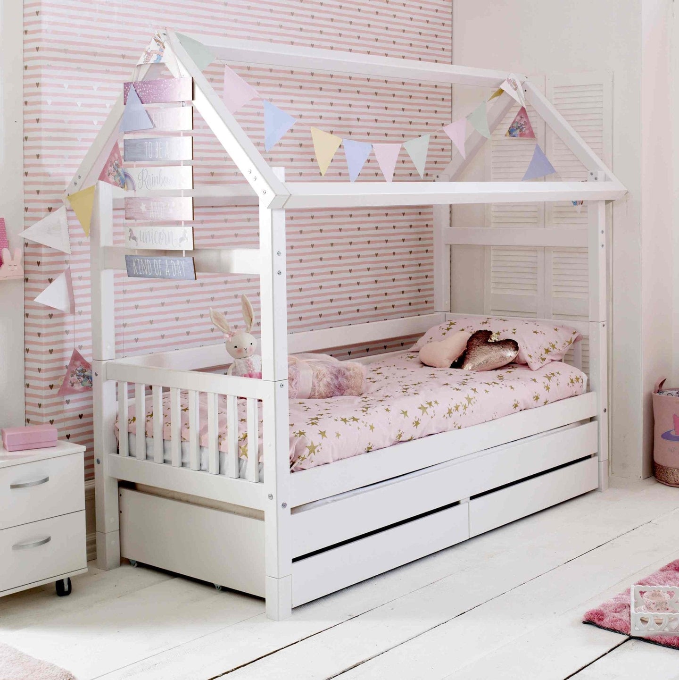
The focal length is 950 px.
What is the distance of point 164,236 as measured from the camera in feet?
8.89

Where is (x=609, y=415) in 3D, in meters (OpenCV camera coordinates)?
(1.15, 0.32, 4.02)

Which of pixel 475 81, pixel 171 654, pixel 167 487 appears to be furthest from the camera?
pixel 475 81

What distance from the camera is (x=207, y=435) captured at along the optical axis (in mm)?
2750

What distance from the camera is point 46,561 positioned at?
270 cm

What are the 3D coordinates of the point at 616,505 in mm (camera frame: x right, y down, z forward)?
(1058, 631, 3625)

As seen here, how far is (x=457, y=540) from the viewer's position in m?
3.13

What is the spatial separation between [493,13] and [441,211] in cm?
91

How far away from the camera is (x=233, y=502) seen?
8.73ft

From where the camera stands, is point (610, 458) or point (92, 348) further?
point (610, 458)

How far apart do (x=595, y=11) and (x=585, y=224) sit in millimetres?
884

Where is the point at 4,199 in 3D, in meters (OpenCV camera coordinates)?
(-1.02, -0.43, 2.89)

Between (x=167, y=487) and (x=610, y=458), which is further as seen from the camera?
(x=610, y=458)

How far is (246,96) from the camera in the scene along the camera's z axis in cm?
283

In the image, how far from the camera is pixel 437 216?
14.3 feet

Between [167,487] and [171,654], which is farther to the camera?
[167,487]

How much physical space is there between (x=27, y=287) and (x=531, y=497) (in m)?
1.89

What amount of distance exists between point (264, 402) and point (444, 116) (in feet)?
7.78

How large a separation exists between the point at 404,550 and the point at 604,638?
721 mm

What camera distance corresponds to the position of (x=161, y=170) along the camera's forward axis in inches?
106

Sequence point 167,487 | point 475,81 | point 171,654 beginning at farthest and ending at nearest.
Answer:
point 475,81 → point 167,487 → point 171,654

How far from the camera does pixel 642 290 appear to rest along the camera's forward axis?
12.8ft

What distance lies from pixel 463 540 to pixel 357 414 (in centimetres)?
63
